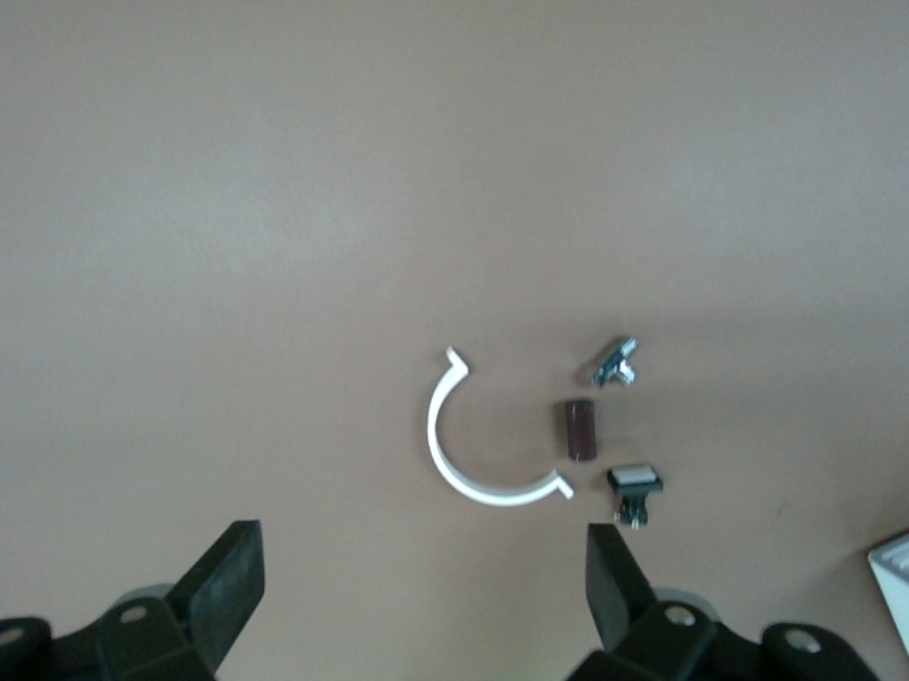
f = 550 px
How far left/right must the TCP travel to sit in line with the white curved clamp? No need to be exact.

Right 40 mm

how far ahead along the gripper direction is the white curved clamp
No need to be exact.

401 mm

